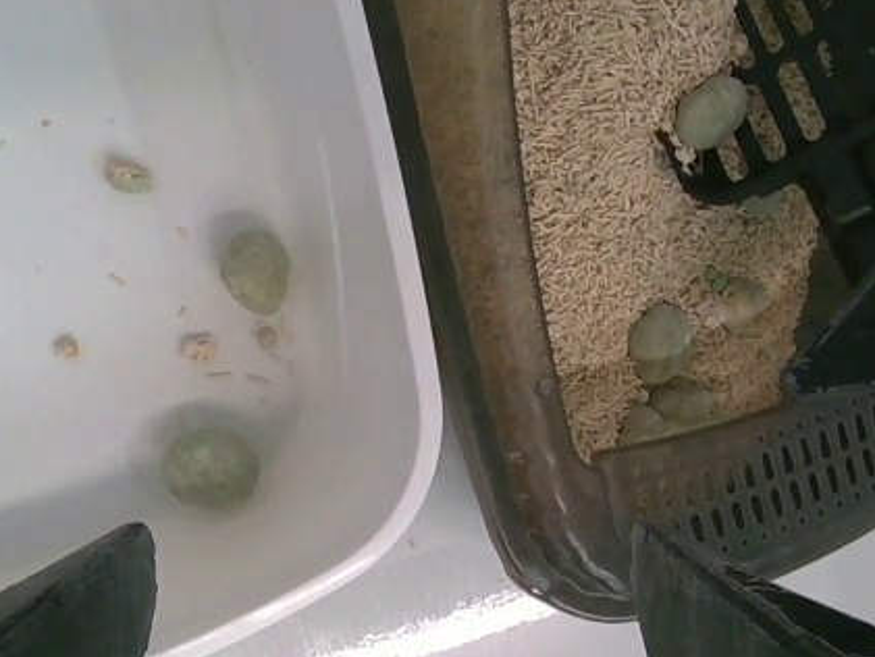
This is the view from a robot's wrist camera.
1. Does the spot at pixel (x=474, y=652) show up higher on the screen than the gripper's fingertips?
no
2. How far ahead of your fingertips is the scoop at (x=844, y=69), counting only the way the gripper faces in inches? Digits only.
10
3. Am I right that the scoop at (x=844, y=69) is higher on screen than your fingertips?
yes
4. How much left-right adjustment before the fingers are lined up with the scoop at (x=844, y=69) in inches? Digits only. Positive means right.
8
